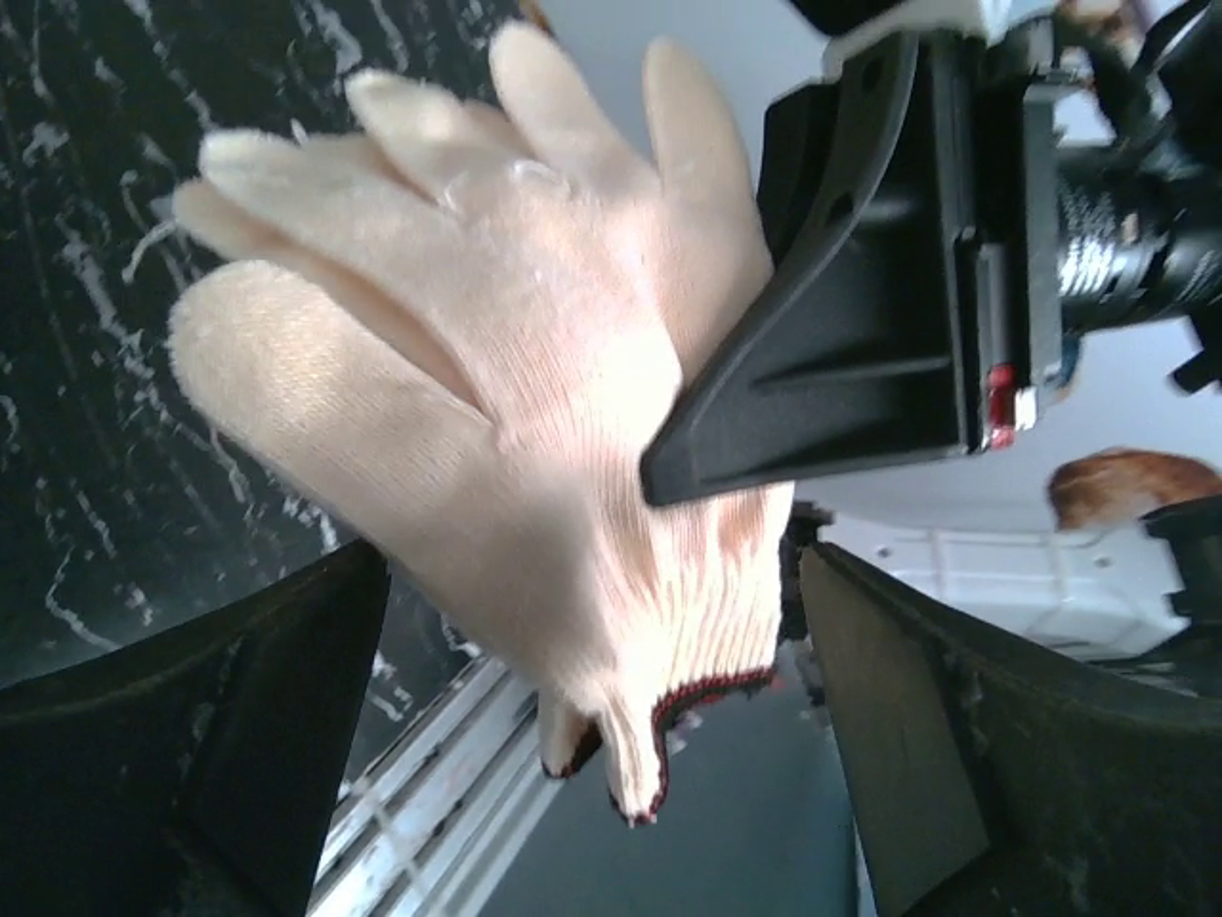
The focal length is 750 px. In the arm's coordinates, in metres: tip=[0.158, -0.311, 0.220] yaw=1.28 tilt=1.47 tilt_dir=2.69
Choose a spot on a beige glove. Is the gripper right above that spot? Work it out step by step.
Beige glove: at (461, 323)
Going straight down, the gripper lands at: (580, 562)
Gap right in the image ≈ -0.034 m
Gap up in the image ≈ 0.040 m
Image right, in the arm's axes = (cos(yaw), sin(yaw)) = (cos(1.28), sin(1.28)) = (0.287, 0.958)
Image up, in the arm's axes = (-sin(yaw), cos(yaw)) = (-0.958, 0.287)
Move = gap right × image right + gap up × image up = -0.034 × (0.287, 0.958) + 0.040 × (-0.958, 0.287) = (-0.048, -0.021) m
Target = tip + move = (0.158, -0.311) + (-0.048, -0.021) = (0.110, -0.332) m
Length of the move = √((-0.048)² + (-0.021)²) = 0.052 m
Lined up (within 0.02 m)? 0.052 ≥ 0.02, so no
